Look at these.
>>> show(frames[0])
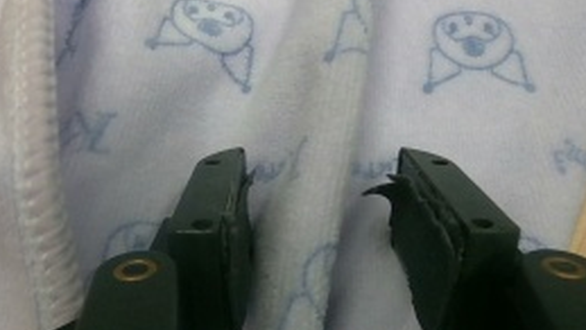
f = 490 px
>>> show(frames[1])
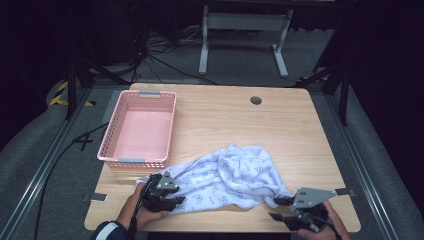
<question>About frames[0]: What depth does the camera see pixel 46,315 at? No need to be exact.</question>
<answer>roughly 9 cm</answer>
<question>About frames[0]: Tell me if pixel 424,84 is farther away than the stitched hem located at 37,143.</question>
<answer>yes</answer>
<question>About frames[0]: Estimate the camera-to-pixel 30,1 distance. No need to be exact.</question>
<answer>roughly 11 cm</answer>
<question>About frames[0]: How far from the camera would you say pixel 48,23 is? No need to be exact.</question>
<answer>roughly 11 cm</answer>
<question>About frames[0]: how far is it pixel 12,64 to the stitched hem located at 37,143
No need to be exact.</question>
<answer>roughly 2 cm</answer>
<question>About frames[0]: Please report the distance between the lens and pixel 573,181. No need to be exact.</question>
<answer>roughly 12 cm</answer>
